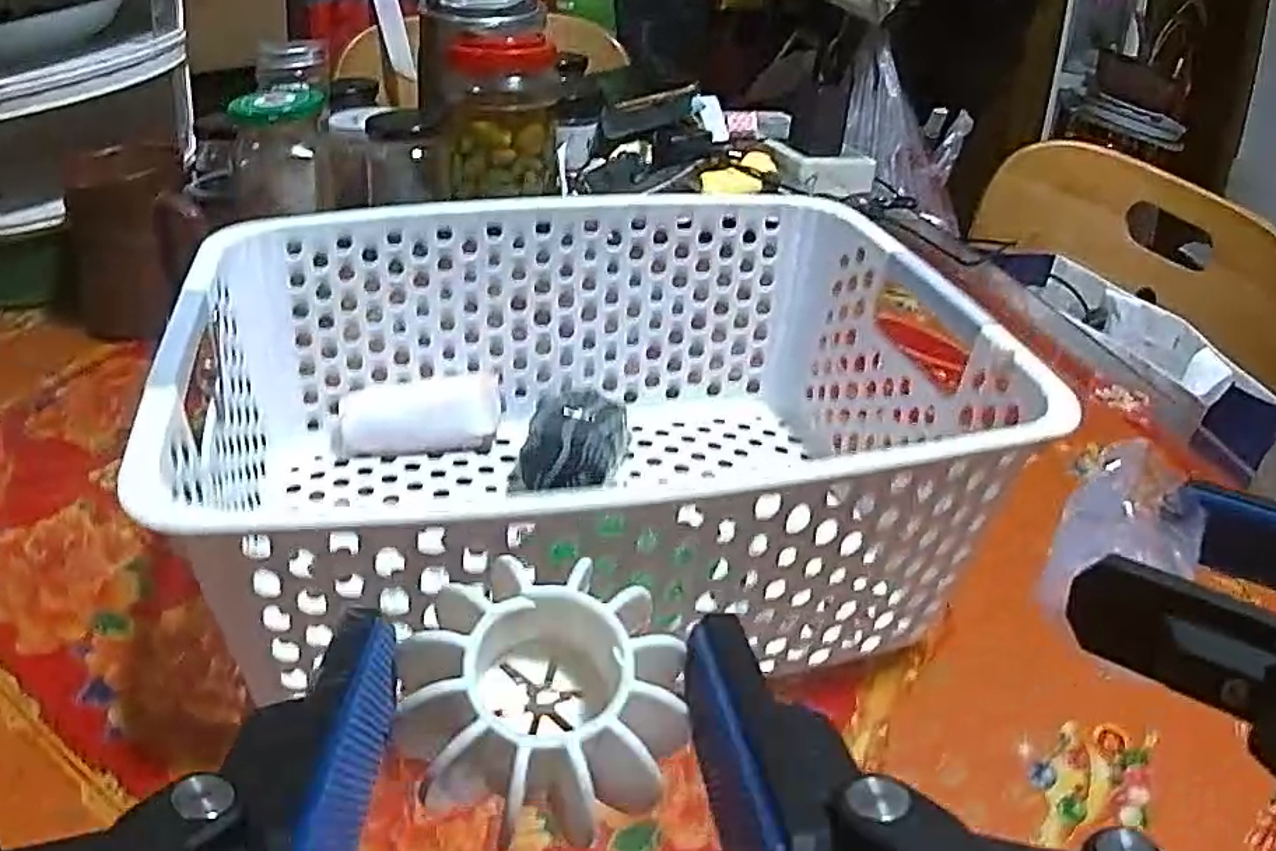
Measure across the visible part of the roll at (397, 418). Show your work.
True span ≈ 8.0 cm
Opposite edges: (334, 424), (500, 409)
Apparent span = √((500 − 334)² + (424 − 409)²) = 167 px
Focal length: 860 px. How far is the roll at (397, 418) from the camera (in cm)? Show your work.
Depth = focal length × true span ÷ apparent span = 860 × 8.0 ÷ 167 = 41.2 cm
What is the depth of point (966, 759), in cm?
28.2
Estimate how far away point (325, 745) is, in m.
0.09
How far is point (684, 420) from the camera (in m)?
0.45
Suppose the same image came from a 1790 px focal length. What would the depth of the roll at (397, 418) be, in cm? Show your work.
Depth = focal length × true span ÷ apparent span = 1790 × 8.0 ÷ 167 = 85.7 cm
